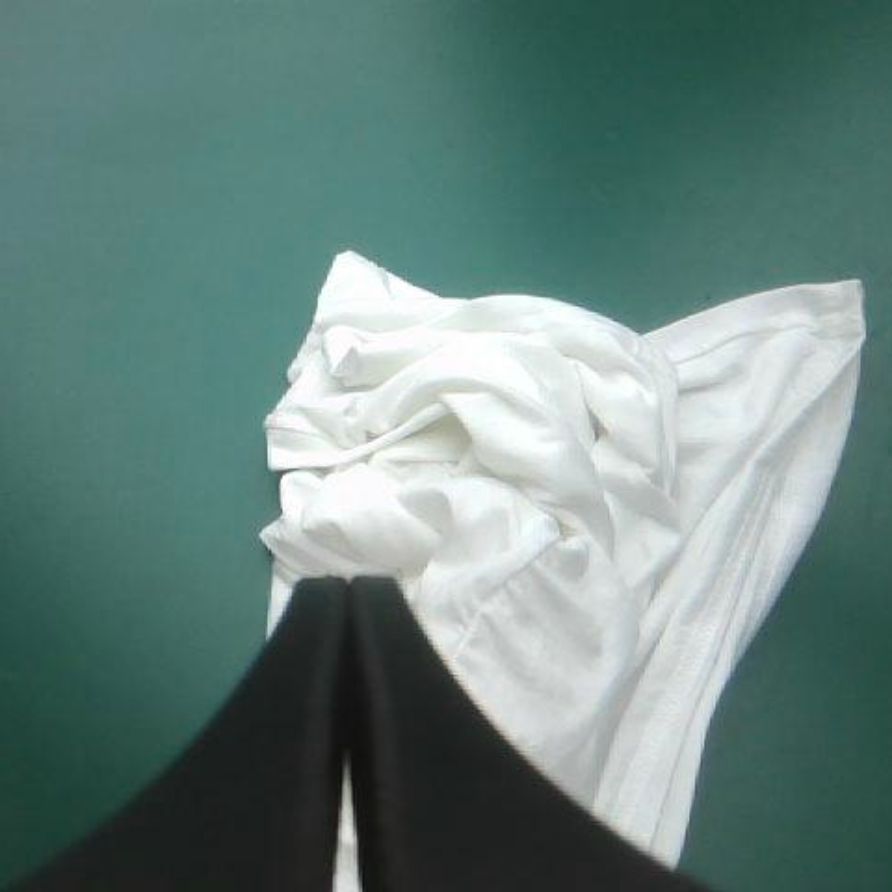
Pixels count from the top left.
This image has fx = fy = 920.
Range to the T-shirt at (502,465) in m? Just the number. 0.411
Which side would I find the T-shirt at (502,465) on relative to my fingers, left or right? right
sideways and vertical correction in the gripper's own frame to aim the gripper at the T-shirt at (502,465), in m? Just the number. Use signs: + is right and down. [0.071, 0.101]
